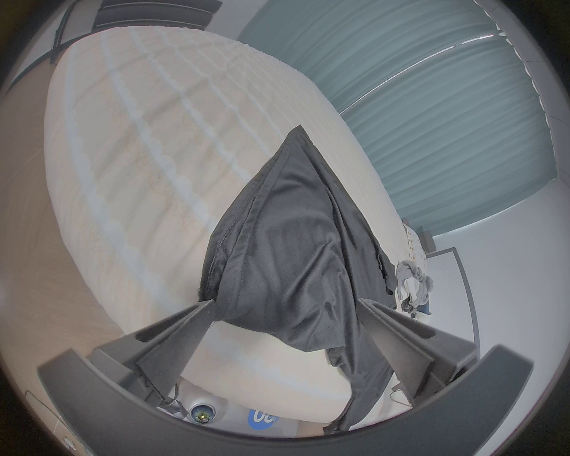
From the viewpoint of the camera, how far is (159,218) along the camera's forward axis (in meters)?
0.11

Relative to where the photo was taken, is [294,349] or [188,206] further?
[294,349]

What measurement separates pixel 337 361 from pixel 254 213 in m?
0.25

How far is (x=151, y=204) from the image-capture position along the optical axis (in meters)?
0.11

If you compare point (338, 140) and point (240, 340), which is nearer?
point (240, 340)

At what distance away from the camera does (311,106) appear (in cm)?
53.0

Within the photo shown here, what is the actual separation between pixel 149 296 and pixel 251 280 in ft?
0.30

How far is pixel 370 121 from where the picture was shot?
116.1cm

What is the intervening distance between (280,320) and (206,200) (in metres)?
0.15

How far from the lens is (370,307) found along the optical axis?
7.6 centimetres

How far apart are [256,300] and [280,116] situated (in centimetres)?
36.9

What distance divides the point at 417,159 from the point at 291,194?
1.66 meters

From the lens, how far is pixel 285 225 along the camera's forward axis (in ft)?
0.66

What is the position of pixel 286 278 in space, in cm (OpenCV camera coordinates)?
(0.2, 6.0, 17.7)

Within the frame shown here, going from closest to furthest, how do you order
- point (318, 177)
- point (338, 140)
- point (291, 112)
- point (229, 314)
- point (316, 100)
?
point (229, 314) < point (318, 177) < point (291, 112) < point (338, 140) < point (316, 100)

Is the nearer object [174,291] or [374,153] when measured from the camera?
[174,291]

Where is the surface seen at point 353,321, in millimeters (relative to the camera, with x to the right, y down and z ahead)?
(125, 168, 238)

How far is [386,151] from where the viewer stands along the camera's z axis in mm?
1239

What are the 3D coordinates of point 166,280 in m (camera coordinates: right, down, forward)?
(-0.095, 0.043, 0.102)

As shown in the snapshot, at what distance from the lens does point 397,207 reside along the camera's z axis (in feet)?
4.87

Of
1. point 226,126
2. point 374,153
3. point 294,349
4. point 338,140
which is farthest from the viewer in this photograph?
point 374,153

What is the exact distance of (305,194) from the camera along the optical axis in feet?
0.84

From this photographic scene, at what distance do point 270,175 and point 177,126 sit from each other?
139 millimetres
